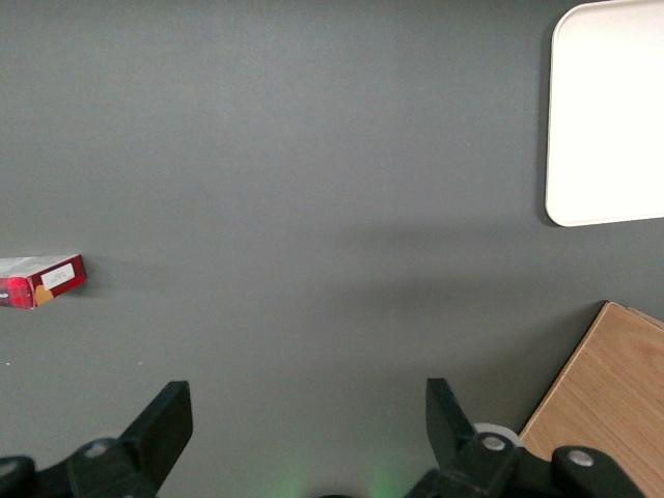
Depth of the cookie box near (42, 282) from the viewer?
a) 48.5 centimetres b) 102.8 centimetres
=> a)
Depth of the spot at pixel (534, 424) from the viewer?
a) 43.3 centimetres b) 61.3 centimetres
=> b)
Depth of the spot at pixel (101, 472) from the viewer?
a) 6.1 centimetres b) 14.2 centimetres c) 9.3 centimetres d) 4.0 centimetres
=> c)
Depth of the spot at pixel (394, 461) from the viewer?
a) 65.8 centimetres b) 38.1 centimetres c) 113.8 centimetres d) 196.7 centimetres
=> a)
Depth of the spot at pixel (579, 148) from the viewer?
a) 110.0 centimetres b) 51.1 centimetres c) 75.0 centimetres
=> b)
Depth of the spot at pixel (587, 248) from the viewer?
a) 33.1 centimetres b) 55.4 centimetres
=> b)
